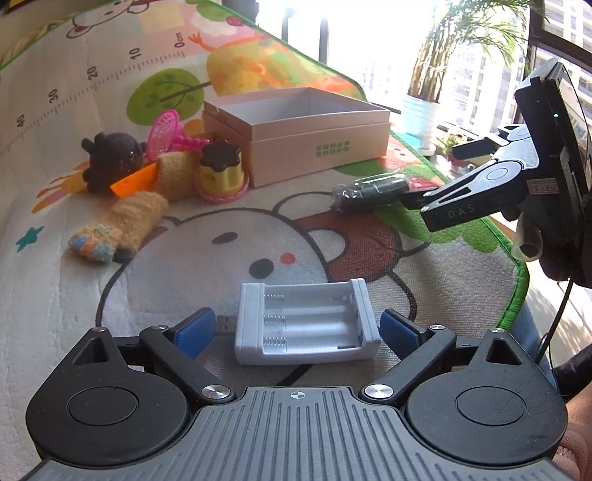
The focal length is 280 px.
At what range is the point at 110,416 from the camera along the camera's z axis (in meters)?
0.041

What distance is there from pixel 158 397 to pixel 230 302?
11.8 centimetres

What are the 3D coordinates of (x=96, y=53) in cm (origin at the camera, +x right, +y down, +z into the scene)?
(-42.3, -40.1, 36.1)

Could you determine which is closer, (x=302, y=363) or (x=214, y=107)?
(x=302, y=363)

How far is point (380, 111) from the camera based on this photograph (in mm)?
297

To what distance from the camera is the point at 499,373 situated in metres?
0.053

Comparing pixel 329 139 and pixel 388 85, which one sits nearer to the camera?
pixel 329 139

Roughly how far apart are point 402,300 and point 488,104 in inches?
80.89

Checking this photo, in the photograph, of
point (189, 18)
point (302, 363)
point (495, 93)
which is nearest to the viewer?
point (302, 363)

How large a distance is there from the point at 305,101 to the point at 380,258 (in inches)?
14.14

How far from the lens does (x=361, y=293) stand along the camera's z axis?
0.449ft

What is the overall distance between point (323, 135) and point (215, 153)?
4.66 inches

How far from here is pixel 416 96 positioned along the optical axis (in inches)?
60.42

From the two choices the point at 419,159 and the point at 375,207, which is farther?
the point at 419,159

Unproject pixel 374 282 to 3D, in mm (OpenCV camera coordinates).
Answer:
(55, 29, 181)

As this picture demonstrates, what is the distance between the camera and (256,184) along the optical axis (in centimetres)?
27.8

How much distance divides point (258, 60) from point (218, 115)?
32.9 cm

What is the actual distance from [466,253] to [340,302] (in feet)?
0.442

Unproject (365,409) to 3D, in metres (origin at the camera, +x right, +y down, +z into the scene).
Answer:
(0.017, 0.039, 0.053)

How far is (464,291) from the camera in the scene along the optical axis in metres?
0.166

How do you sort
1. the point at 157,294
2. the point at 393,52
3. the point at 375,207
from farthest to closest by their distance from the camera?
1. the point at 393,52
2. the point at 375,207
3. the point at 157,294

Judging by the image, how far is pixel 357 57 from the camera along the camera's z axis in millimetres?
2222

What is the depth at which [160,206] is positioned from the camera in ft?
0.761
